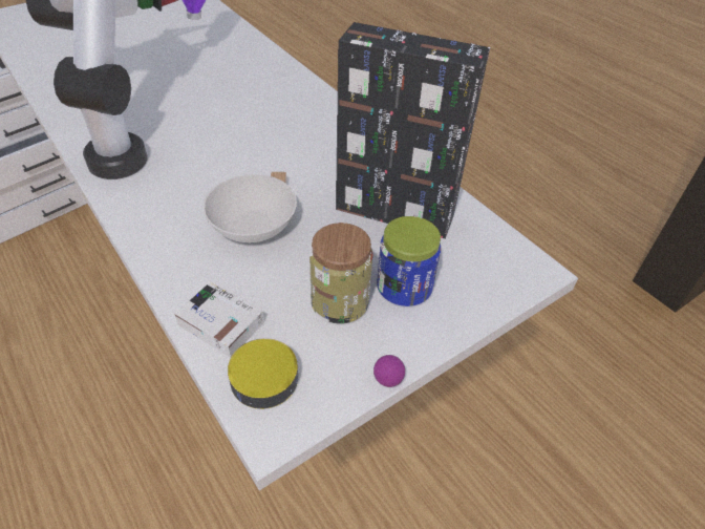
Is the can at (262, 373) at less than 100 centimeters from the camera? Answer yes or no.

yes

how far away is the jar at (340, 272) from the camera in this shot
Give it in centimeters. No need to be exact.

approx. 71 centimeters

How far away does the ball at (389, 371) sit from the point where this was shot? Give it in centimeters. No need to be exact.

approx. 70 centimeters

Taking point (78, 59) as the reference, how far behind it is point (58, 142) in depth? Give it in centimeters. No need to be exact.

approx. 18 centimeters

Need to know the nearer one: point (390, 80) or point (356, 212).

point (390, 80)

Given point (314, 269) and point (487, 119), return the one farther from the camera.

point (487, 119)

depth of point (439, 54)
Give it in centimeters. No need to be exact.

approx. 72 centimeters

